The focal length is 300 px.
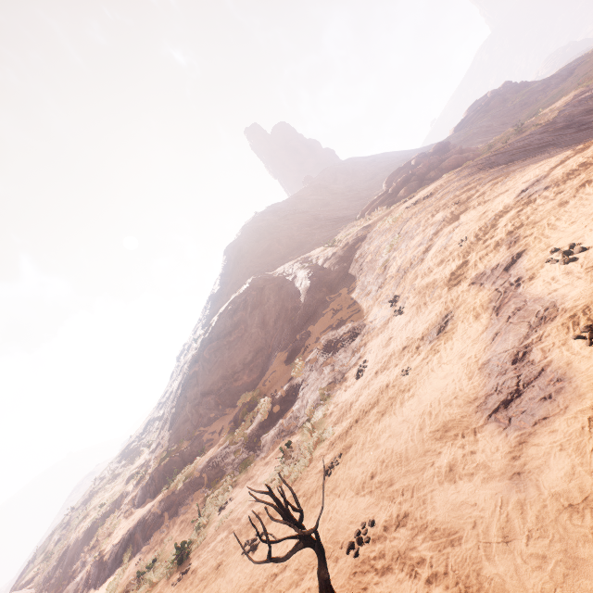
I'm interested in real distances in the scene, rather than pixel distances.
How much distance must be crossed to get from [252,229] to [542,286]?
4140 centimetres

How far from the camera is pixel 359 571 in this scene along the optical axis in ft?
14.3

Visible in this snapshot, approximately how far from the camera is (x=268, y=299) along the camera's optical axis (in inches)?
971

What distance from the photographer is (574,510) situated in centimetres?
296

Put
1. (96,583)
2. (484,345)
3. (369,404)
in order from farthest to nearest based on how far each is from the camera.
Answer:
(96,583) → (369,404) → (484,345)

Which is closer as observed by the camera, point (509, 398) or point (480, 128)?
point (509, 398)

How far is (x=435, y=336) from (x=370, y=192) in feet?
162

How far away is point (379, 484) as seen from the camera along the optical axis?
5.73 m

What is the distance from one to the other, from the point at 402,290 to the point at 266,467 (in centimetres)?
929

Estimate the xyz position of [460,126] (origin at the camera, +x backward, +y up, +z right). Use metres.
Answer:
(-56.50, 32.40, 31.16)

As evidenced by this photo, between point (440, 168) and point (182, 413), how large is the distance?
30332mm

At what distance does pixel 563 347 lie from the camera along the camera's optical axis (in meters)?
4.67

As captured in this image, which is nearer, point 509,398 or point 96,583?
point 509,398

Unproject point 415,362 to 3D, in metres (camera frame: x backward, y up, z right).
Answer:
(-8.33, -1.86, 3.34)

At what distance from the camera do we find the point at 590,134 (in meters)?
13.9

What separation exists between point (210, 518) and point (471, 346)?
12.5 metres

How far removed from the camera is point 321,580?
4.16 m

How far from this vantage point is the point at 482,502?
12.3ft

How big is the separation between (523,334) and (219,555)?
1002 cm

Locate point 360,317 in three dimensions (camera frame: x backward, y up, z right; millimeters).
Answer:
(-14289, -1005, 3103)

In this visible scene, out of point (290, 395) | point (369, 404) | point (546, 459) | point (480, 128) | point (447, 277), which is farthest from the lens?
point (480, 128)

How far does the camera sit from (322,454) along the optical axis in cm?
913

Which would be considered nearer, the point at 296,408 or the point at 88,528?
the point at 296,408
